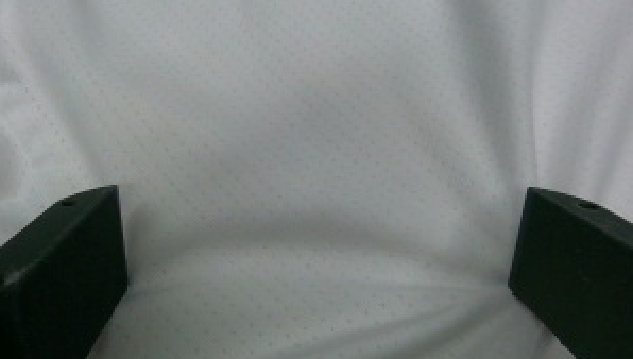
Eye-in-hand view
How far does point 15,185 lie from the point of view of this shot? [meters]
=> 0.129 m
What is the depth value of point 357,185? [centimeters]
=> 13.4 cm
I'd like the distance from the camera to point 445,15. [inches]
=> 5.7 in
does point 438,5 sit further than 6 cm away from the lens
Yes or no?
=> Yes
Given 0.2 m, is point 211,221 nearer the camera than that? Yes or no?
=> Yes
